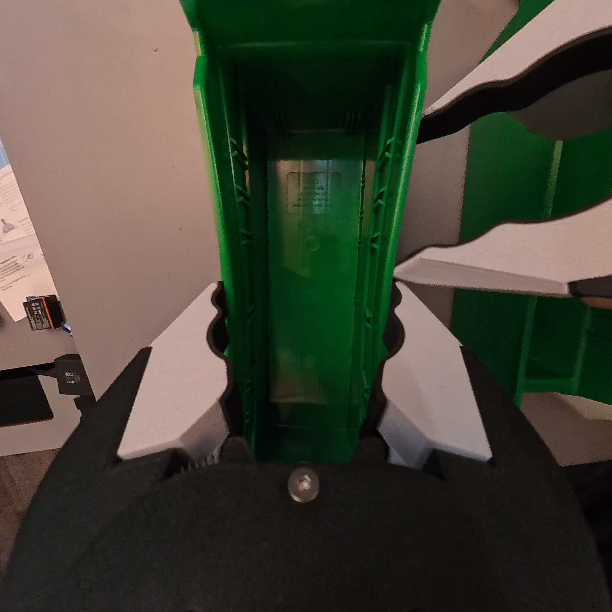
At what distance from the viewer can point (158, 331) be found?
26.6cm

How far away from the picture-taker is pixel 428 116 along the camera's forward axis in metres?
0.110

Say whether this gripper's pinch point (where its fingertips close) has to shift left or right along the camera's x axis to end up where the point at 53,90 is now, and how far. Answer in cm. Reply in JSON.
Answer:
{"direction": "left", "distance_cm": 21.9}

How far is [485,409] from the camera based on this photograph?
0.067 m

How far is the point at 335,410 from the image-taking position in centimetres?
22.7

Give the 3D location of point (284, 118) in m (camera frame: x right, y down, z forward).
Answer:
(-0.015, -0.130, 0.178)

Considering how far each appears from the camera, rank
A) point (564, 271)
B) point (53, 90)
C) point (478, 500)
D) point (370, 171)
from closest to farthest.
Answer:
point (478, 500) → point (564, 271) → point (370, 171) → point (53, 90)

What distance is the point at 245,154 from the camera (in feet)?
0.512

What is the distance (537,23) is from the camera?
82 mm

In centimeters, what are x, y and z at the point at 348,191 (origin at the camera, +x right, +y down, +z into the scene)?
(3.3, -8.8, 19.8)

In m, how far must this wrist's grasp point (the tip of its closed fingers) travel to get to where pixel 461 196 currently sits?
0.193

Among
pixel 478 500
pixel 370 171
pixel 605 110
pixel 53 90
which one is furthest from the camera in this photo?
pixel 53 90

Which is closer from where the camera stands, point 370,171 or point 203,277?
point 370,171

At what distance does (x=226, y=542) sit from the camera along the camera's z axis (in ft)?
0.138

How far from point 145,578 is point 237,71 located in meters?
0.197

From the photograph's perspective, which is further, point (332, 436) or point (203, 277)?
point (203, 277)

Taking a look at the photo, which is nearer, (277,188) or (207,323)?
(207,323)

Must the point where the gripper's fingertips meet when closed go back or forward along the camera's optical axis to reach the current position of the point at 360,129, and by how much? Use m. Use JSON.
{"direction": "forward", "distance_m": 0.035}

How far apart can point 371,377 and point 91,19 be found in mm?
358

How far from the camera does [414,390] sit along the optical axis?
0.236ft

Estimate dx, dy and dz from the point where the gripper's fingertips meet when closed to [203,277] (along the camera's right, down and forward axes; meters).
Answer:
(-0.102, -0.013, 0.104)

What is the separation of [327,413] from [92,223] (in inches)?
11.12

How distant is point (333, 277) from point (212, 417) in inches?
6.27

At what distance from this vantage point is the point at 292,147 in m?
0.196

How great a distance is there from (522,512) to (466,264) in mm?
70

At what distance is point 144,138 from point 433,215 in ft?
0.903

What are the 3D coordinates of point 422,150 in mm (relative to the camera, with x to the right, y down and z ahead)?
(106, -141, 233)
